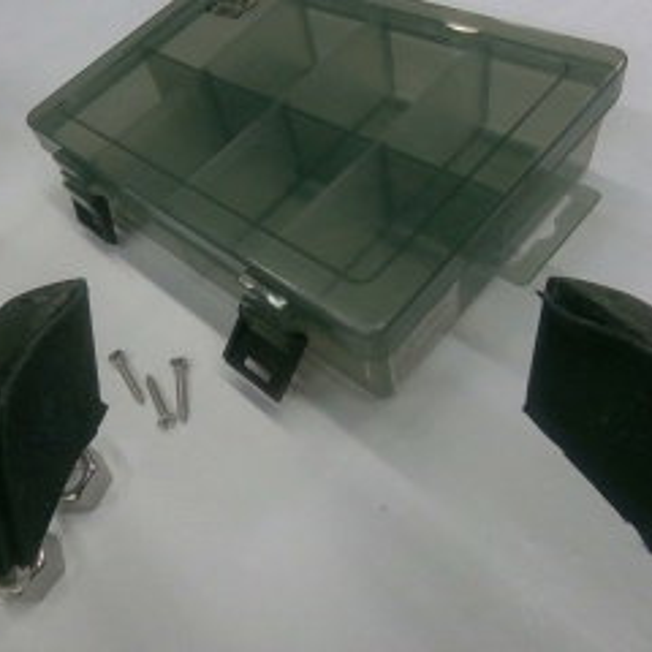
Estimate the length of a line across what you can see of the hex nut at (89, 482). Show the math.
Real size ~ 2.0 cm
Edge pixels: (74, 512), (102, 457)
Size in pixels = sqrt((102 - 74)**2 + (512 - 457)**2) = 62 px
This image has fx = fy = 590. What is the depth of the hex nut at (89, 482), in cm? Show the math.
Depth = focal length * real size / size in pixels = 590 * 2.0 / 62 = 19.0 cm
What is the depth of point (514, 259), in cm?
17.3
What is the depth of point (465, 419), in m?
0.183
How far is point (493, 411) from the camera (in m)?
0.182
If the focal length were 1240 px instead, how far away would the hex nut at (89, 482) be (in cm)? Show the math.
Depth = focal length * real size / size in pixels = 1240 * 2.0 / 62 = 40.0 cm
